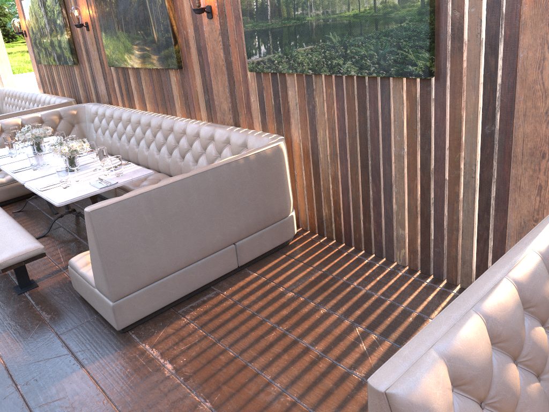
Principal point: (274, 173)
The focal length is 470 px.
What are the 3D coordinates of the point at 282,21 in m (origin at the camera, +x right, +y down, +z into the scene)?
(0.06, -1.11, 3.45)

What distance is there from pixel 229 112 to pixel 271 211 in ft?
3.94

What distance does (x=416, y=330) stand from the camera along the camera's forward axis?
8.95 feet

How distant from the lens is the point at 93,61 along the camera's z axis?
250 inches

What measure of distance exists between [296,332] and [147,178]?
2.73m

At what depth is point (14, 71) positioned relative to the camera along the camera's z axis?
120ft

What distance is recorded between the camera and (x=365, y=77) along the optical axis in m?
3.14

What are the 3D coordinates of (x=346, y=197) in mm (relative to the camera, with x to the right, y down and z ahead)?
(546, 175, 3592)

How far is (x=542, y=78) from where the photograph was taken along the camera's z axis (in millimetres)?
2337

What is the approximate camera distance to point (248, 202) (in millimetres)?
3454

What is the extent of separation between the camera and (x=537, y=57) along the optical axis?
233cm

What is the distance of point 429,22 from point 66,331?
2.91 meters

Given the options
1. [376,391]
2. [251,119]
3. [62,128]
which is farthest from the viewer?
[62,128]

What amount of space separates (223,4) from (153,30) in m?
1.15

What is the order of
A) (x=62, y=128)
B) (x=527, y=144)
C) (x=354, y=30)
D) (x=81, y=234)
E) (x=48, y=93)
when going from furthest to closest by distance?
(x=48, y=93) > (x=62, y=128) > (x=81, y=234) > (x=354, y=30) > (x=527, y=144)

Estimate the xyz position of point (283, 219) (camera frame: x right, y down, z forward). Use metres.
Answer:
(0.07, 0.36, 3.75)

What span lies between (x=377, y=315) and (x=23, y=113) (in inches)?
224

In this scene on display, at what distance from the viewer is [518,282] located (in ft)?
5.44

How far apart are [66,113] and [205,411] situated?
5076mm

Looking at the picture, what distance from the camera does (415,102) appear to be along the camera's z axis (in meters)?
2.91

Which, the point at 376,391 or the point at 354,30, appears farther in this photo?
the point at 354,30

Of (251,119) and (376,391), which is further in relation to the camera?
(251,119)

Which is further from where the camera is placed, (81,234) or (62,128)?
(62,128)
